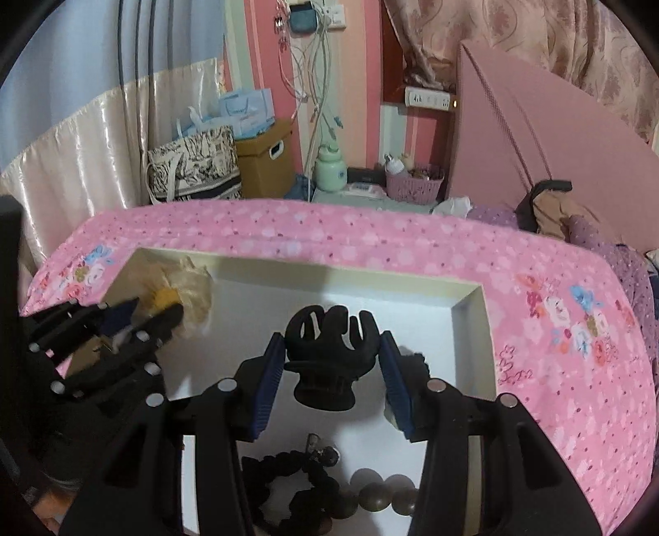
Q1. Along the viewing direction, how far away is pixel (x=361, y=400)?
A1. Approx. 151 millimeters.

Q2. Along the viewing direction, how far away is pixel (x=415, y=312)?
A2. Approx. 191 millimeters.

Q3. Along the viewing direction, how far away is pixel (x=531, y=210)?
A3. Approx. 605 millimeters.

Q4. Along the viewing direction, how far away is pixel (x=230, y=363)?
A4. Approx. 170 millimeters.

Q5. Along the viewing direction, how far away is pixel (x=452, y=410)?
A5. Approx. 61 millimeters.

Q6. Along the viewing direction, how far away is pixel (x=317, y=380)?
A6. Approx. 109 millimeters.

